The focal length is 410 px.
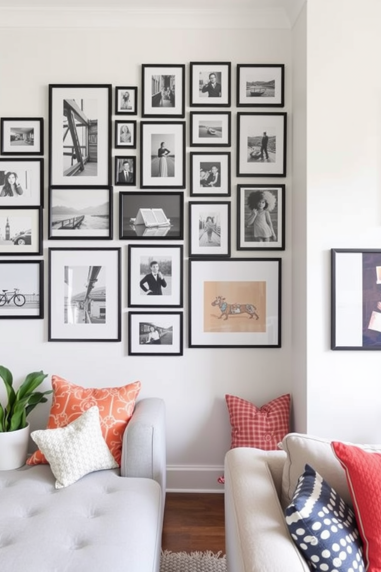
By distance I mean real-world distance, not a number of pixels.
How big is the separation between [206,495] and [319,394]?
37.5 inches

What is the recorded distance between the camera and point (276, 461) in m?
1.53

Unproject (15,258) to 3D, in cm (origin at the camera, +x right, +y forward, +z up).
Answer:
(-106, 250, 17)

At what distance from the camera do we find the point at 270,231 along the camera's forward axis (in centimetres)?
249

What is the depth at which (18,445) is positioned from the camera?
2.10 metres

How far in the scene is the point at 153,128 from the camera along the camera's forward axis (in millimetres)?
2488

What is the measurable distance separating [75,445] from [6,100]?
2.04m

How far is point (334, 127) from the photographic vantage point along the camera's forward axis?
7.18 ft

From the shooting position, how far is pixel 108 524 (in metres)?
1.45

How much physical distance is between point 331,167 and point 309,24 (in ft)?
2.54

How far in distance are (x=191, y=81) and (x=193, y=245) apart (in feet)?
3.26

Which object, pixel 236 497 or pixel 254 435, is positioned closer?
pixel 236 497

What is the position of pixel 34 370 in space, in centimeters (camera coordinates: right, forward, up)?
(-95, 251, -52)

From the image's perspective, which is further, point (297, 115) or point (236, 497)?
point (297, 115)

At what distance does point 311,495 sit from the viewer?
1182mm

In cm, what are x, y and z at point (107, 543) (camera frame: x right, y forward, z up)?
(-27, 134, -84)

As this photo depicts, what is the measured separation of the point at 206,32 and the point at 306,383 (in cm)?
214

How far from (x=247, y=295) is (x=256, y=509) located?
141cm

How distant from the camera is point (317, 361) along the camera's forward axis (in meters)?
2.19

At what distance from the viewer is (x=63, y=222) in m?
2.49
